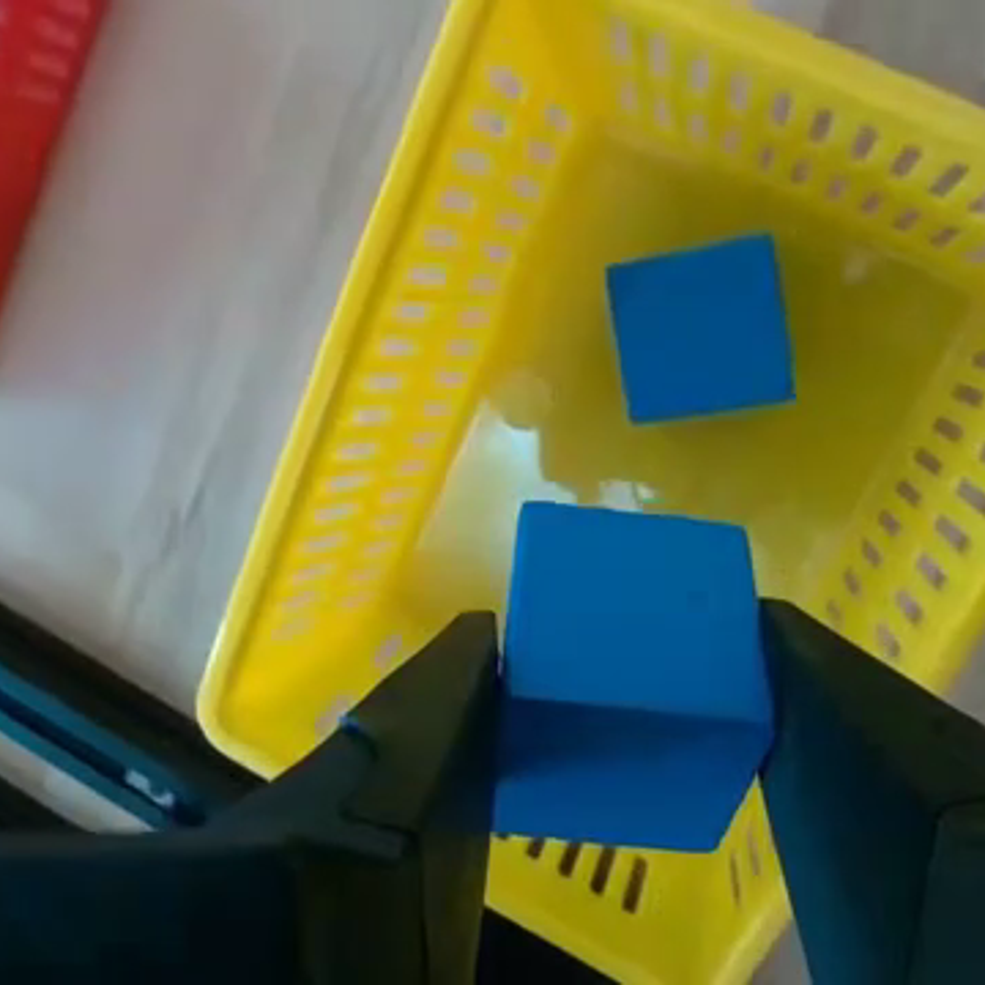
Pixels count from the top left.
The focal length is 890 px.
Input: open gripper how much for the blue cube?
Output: Around 0.028 metres.
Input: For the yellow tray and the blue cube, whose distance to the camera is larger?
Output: The yellow tray.
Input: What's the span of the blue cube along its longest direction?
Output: Around 0.039 metres.
